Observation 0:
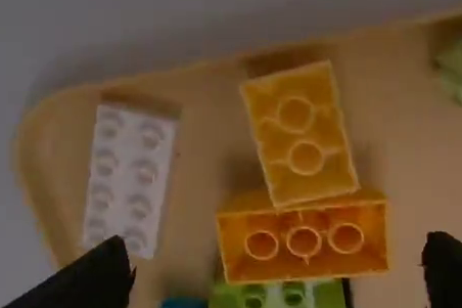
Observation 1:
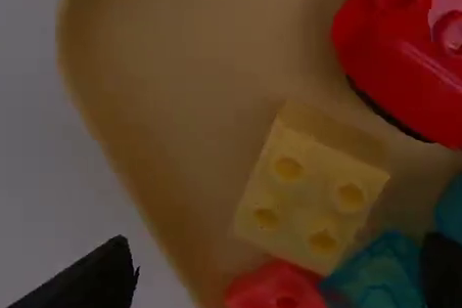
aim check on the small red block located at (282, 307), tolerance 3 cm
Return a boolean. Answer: false
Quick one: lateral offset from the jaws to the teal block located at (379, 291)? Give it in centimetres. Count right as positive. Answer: 3.1
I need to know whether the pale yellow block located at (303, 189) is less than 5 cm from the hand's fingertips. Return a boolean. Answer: true
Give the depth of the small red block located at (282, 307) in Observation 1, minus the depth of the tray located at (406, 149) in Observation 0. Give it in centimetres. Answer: -3.3
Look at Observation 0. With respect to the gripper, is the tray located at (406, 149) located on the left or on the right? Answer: right
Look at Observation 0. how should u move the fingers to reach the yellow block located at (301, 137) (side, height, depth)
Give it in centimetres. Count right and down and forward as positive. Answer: 0.8, -0.2, 5.3
